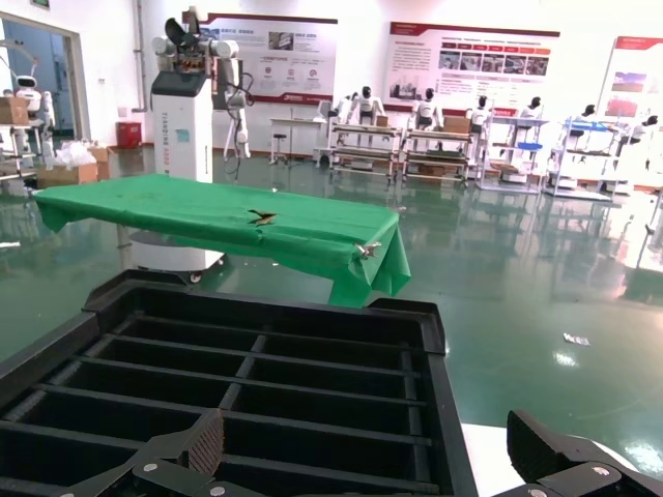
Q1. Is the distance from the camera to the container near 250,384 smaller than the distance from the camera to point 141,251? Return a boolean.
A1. True

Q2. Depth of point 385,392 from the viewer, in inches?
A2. 15.2 in.

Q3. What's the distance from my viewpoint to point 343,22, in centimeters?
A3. 617.7 cm.

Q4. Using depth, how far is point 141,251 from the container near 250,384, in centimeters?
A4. 213.0 cm.

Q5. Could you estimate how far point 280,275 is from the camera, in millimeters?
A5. 2675 mm.

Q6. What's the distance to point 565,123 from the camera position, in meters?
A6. 5.583 m.

